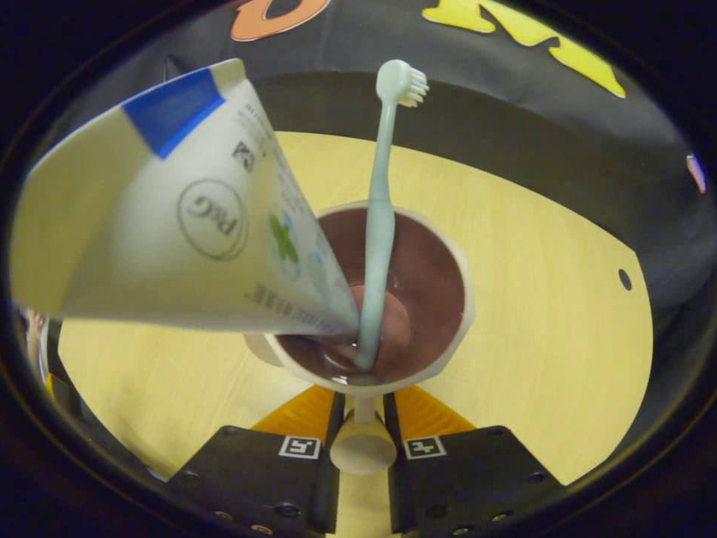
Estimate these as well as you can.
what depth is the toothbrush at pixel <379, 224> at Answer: approx. 10 centimeters
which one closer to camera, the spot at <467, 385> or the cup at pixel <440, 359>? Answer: the cup at pixel <440, 359>
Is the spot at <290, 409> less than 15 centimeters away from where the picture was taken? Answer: yes
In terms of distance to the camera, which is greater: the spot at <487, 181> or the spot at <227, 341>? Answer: the spot at <487, 181>
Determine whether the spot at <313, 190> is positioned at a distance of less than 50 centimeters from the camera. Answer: yes
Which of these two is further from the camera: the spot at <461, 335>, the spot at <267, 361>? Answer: the spot at <267, 361>
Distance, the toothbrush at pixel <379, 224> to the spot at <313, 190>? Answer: approx. 21 centimeters
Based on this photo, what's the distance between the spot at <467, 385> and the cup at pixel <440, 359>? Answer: approx. 11 centimeters
